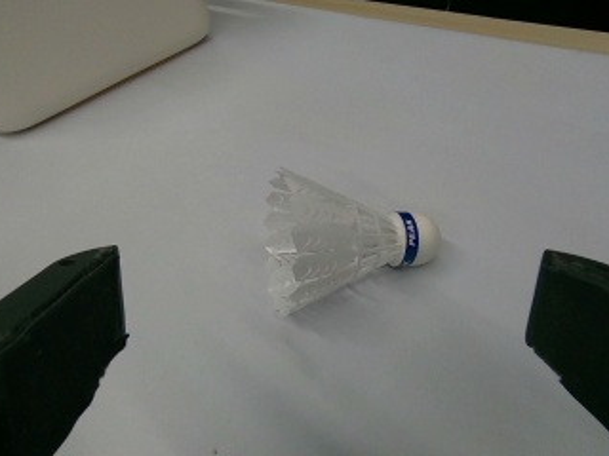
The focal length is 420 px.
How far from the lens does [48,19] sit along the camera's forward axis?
0.306 meters

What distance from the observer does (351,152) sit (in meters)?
0.263

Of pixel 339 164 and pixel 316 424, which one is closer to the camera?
pixel 316 424

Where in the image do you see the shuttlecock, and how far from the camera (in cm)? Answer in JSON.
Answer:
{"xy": [343, 238], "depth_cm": 17.9}

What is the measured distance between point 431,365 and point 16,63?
35.4 centimetres

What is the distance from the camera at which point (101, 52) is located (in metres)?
0.347

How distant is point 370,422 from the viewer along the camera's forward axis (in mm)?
150

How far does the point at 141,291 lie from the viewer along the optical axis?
20.4 centimetres

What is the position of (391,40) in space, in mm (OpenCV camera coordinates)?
(79, -171, 381)

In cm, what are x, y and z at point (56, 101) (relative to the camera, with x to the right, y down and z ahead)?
(-21.1, -10.7, 33.8)

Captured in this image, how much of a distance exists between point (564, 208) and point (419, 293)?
0.090m

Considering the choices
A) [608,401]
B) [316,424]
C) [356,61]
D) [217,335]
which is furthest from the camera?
[356,61]

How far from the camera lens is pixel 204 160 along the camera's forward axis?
0.910 feet

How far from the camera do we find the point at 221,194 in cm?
25.0

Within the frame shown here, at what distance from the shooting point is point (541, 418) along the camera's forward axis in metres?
0.145

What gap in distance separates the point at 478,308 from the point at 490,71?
22.1cm

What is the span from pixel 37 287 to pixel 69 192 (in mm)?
233

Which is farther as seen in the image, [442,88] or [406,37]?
[406,37]
